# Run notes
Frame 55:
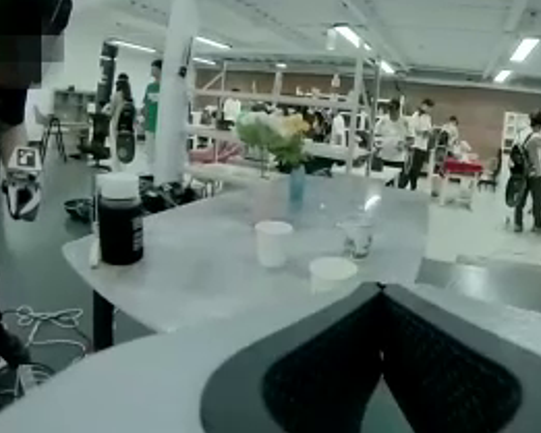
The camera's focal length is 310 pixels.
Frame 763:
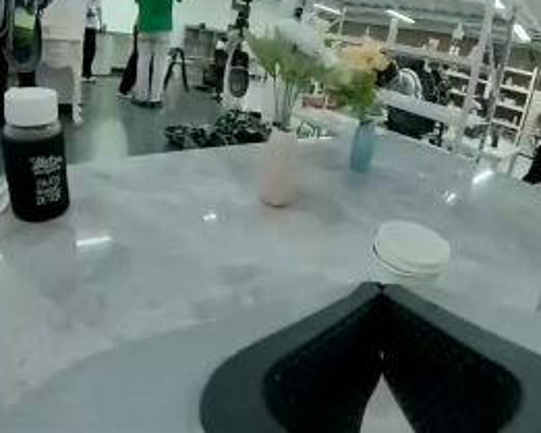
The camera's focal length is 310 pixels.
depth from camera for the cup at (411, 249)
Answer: 0.27 m.
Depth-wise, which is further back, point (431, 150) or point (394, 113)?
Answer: Point (394, 113).
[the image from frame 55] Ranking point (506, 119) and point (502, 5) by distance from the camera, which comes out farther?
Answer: Point (506, 119).
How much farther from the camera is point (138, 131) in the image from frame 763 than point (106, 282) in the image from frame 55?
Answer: 2.30 m.
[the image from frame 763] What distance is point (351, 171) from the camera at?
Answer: 0.71 m.
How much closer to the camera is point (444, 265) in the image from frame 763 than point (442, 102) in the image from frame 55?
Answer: 4.59 m.
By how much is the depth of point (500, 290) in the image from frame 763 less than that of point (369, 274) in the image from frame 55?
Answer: 0.25 m.
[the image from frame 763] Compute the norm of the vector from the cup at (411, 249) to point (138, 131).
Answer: 3.01 m.
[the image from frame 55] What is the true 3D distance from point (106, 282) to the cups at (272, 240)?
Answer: 0.30 m.
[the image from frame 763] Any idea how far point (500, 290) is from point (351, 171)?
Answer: 0.43 m.
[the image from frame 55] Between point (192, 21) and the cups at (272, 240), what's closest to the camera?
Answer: The cups at (272, 240).
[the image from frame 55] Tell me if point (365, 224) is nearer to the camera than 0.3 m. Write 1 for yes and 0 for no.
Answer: 0
